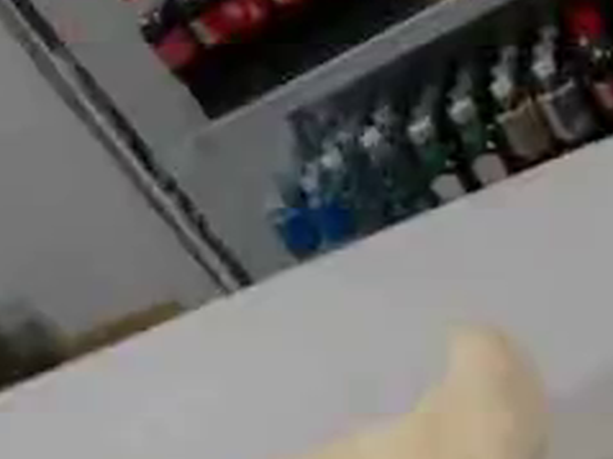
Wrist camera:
(1) hey which is further back, pixel (x=468, y=37) or pixel (x=598, y=457)
Solution: pixel (x=468, y=37)
(2) I need to know which is nearer the camera, pixel (x=111, y=265) or pixel (x=319, y=73).
Solution: pixel (x=319, y=73)
(3) Is it more than 8.7 feet from the camera to pixel (x=224, y=152)?
Solution: No
(4) Between pixel (x=16, y=185) and pixel (x=568, y=373), what's closest to the camera?
Solution: pixel (x=568, y=373)
(5) Judging from the image, how far is pixel (x=568, y=373) from pixel (x=319, y=73)? [feet] Just the number.
Solution: 3.3
(6) I'd like to know the distance between pixel (x=468, y=37) and pixel (x=111, y=265). [feet] Just the number.
Solution: 4.7
